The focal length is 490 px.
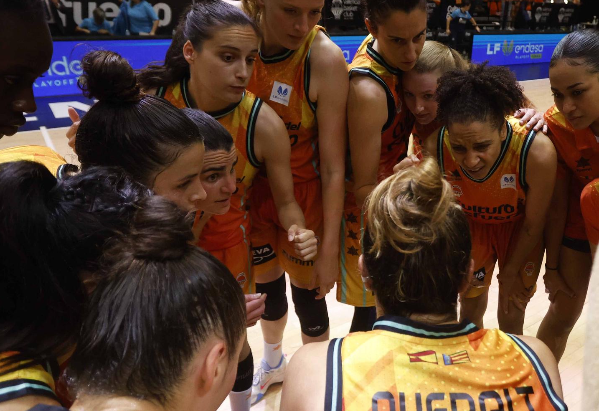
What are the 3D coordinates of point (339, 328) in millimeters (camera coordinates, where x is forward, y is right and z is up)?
(2783, 228, -692)

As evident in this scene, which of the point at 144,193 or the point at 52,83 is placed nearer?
the point at 144,193

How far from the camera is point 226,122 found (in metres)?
1.89

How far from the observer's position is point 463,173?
2.00 metres

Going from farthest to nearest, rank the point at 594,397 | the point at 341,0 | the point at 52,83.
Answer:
the point at 341,0 > the point at 52,83 > the point at 594,397

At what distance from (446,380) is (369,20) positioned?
153cm

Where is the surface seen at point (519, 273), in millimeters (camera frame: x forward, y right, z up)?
(2197, 1004, -310)

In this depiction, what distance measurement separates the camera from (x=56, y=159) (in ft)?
5.34

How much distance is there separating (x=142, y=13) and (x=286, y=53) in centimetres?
568

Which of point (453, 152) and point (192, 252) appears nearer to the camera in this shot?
point (192, 252)

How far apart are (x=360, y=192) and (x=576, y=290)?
1.07 metres

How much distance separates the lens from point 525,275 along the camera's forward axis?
2.20m

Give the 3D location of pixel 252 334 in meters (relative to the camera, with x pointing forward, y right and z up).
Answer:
(2.77, -0.26, -0.71)

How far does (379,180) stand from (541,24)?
13.2 meters

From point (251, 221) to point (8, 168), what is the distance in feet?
4.36

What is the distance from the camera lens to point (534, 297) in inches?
120

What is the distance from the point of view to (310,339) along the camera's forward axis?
2.50 metres

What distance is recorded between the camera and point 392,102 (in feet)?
6.84

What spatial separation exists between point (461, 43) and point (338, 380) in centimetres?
1023

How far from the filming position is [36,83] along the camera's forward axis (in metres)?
5.70

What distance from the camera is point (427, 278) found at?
1.13 m

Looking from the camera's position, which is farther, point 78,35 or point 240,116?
point 78,35

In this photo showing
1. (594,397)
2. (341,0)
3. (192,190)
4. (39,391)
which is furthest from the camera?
(341,0)
